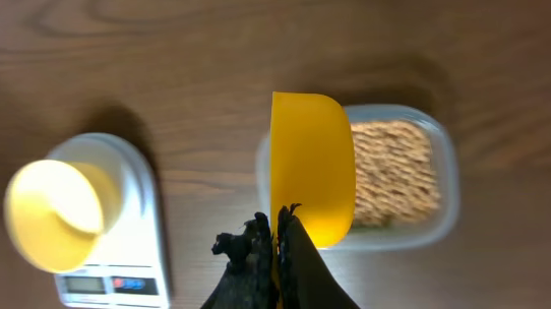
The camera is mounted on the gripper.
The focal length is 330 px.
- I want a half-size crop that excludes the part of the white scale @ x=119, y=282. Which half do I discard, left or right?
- Left
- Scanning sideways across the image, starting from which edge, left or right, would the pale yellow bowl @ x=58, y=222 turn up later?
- Right
